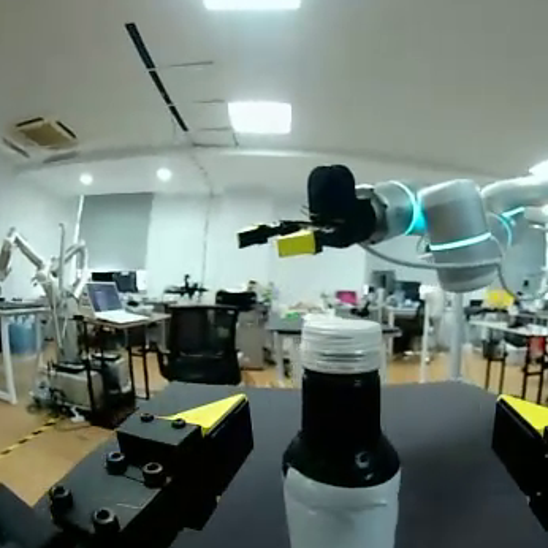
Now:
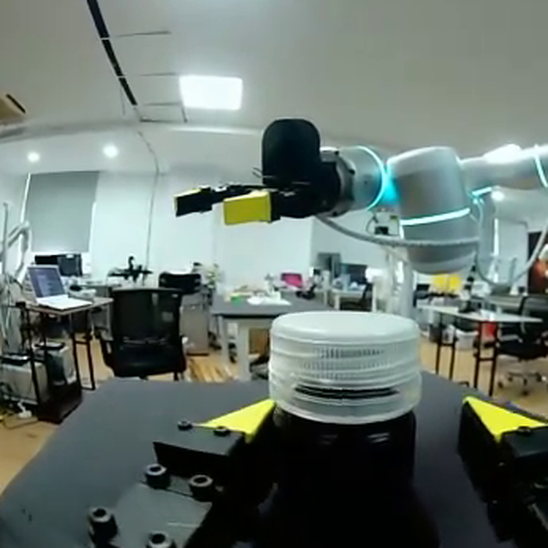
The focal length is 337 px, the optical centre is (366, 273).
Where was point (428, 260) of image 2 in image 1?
[454, 280]
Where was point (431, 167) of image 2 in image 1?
[453, 199]
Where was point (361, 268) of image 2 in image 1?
[415, 285]
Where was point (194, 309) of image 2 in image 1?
[249, 325]
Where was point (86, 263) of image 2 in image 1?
[141, 280]
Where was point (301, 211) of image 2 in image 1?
[342, 242]
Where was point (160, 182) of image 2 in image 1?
[214, 204]
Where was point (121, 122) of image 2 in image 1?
[173, 147]
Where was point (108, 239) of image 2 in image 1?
[164, 258]
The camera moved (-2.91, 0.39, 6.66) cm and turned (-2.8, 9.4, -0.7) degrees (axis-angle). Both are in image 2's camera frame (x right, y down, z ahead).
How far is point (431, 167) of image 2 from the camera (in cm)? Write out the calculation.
Match in image 1: (453, 199)
Lens distortion: too large to triangulate
Depth ≈ 39.1 cm
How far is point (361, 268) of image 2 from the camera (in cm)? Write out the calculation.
Match in image 1: (415, 285)
Lens distortion: small
Corrected for the turn = (415, 285) rotated by (2.8, -9.4, 0.7) degrees = (359, 269)
Parallax in x = 359 - 361 = -2 px, too small to triangulate
Depth ≈ 409.4 cm
